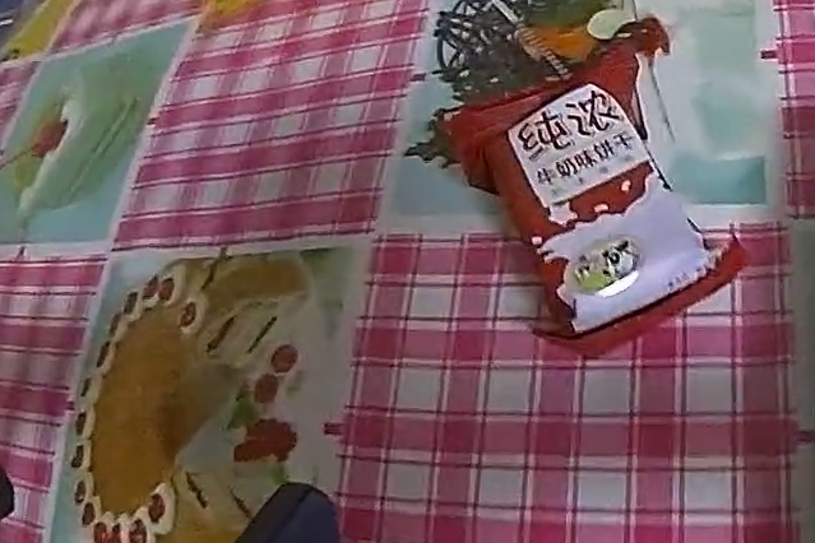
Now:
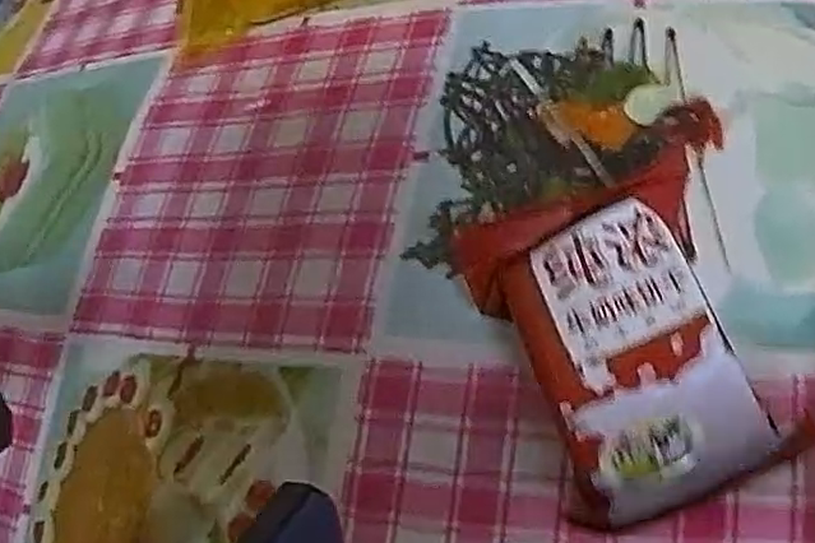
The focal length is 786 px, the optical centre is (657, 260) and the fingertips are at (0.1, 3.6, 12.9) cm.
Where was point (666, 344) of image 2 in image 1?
[616, 186]
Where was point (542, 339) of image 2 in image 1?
[517, 193]
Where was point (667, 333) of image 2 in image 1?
[617, 177]
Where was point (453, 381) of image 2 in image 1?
[448, 246]
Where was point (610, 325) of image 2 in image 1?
[571, 176]
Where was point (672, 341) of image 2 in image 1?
[621, 182]
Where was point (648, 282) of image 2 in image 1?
[602, 142]
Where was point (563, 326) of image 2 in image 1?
[534, 180]
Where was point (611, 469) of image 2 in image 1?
[574, 284]
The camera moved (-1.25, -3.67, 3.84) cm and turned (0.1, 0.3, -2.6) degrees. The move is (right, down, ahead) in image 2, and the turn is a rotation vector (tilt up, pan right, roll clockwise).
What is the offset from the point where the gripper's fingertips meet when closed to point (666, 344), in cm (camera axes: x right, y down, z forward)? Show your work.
In image 1: (616, 186)
Lens distortion: small
Corrected for the turn = (616, 186) rotated by (-0.1, -0.3, 2.6) degrees = (615, 185)
Disparity in y = 185 - 344 = -159 px
Pixels from centre = 185 - 260 = -75 px
Depth = (focal length * move down - pixels from centre * move ahead) / disparity = (786 * (-3.67) - (-75) * 3.84) / (-159) = (-2884.62 - (-288)) / (-159) = -2596.62 / (-159) = 16.3 cm
Right of the camera = (x - centre x) * depth / focal length = (666 - 657) * 16.3 / 786 = 0.2 cm
Down from the camera = (y - centre y) * depth / focal length = (344 - 260) * 16.3 / 786 = 1.7 cm
Offset = (right, down, depth) - fingertips = (0.2, 1.7, 16.3) - (0.1, 3.6, 12.9) = (0.1, -1.9, 3.4) cm
Between the fingers? no
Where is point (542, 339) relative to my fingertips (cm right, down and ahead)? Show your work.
In image 1: (517, 193)
Lens distortion: small
Corrected for the turn = (517, 193) rotated by (-0.1, -0.3, 2.6) degrees = (516, 188)
Disparity in y = 188 - 339 = -151 px
Pixels from centre = 188 - 260 = -72 px
Depth = (focal length * move down - pixels from centre * move ahead) / disparity = (786 * (-3.67) - (-72) * 3.84) / (-151) = (-2884.62 - (-276.48)) / (-151) = -2608.14 / (-151) = 17.3 cm
Right of the camera = (x - centre x) * depth / focal length = (542 - 657) * 17.3 / 786 = -2.5 cm
Down from the camera = (y - centre y) * depth / focal length = (339 - 260) * 17.3 / 786 = 1.7 cm
Offset = (right, down, depth) - fingertips = (-2.5, 1.7, 17.3) - (0.1, 3.6, 12.9) = (-2.6, -1.9, 4.4) cm
Between the fingers? no
